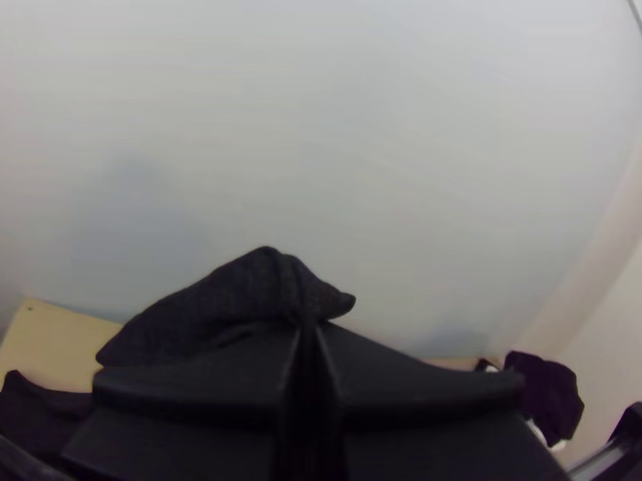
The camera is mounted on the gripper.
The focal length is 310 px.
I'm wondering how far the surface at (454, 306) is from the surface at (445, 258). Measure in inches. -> 7.1in
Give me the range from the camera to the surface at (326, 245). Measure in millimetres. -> 492mm
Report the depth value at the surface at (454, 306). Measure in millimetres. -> 691mm
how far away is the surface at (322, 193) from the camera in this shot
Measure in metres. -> 0.439m
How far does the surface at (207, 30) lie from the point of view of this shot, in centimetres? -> 27.6cm
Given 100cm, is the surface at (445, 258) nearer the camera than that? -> Yes
